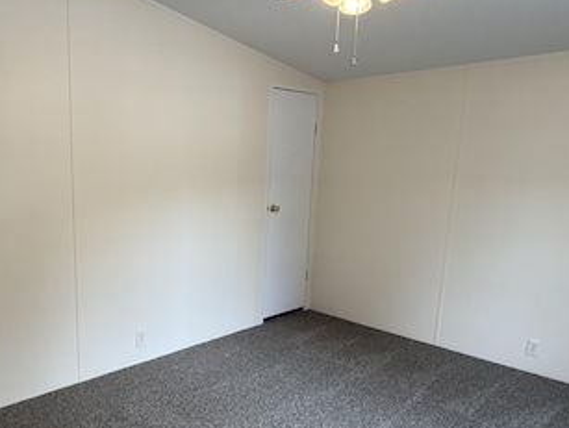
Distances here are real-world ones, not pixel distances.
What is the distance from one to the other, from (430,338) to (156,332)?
2.23 m

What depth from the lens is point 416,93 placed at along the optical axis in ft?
13.2

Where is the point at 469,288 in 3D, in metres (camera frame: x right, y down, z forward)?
(1.29, 0.58, 3.87)

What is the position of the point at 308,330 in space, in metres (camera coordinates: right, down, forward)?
(0.15, 1.03, 4.10)

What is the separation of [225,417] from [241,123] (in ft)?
7.19

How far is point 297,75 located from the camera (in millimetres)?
4163

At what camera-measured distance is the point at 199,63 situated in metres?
3.27

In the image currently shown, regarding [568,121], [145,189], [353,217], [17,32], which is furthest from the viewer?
[353,217]

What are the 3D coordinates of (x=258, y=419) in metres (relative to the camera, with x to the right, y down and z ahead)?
(-0.17, 1.19, 2.59)

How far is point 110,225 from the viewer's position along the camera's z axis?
2.76 metres

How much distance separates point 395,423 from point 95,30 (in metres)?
2.86

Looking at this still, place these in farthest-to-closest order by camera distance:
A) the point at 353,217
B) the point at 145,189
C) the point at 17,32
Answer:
the point at 353,217 > the point at 145,189 > the point at 17,32

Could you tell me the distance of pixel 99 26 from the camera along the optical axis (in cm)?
261

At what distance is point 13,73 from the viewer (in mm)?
2226

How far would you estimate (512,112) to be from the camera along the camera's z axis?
12.1ft

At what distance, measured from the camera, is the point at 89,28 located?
2.56 metres

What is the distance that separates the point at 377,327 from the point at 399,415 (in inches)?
58.6

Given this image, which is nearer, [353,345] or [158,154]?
[158,154]

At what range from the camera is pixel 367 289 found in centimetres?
435

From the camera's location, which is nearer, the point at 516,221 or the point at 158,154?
the point at 158,154

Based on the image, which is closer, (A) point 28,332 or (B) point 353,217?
(A) point 28,332

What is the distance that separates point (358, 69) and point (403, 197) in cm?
110

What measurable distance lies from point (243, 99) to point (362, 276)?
191 centimetres
